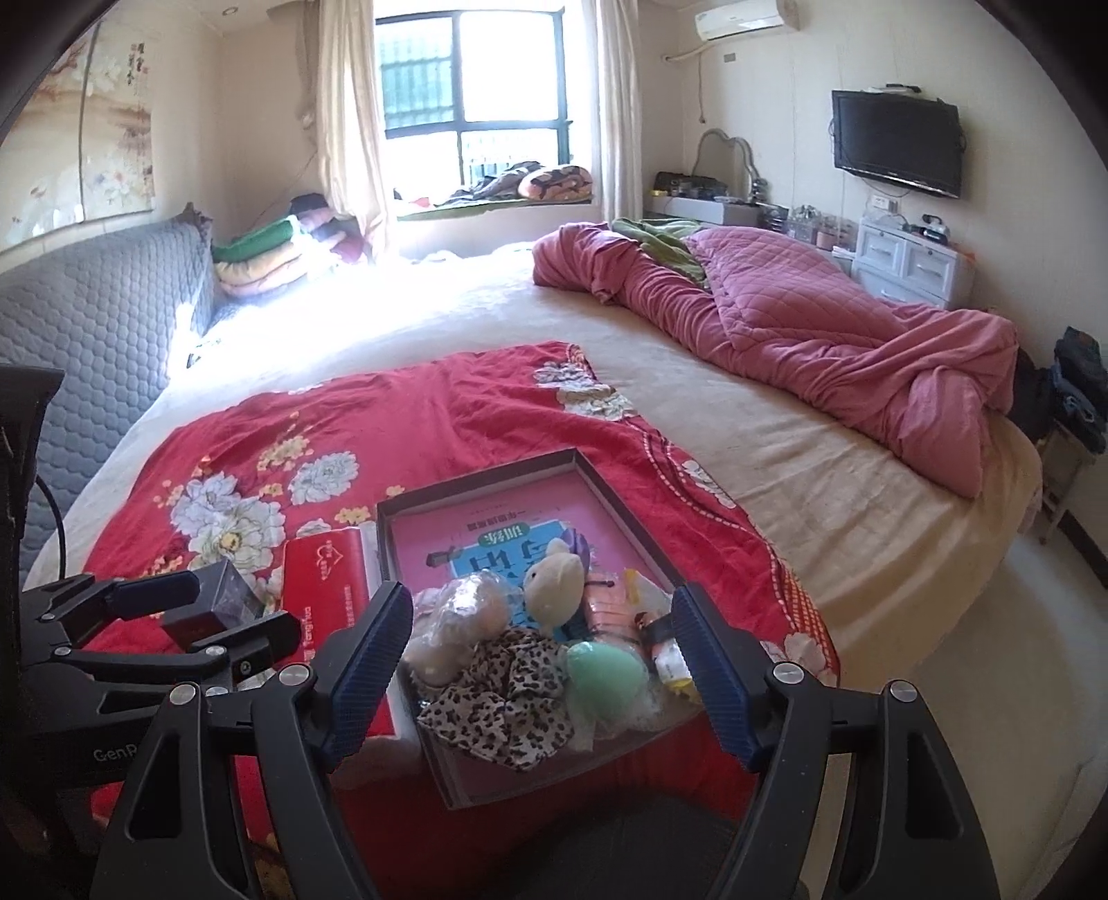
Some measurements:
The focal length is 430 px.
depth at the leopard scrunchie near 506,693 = 233 mm.
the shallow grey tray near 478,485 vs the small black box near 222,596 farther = The shallow grey tray.
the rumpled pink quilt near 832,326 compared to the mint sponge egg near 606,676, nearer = The mint sponge egg.
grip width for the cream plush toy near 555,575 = 43 mm.
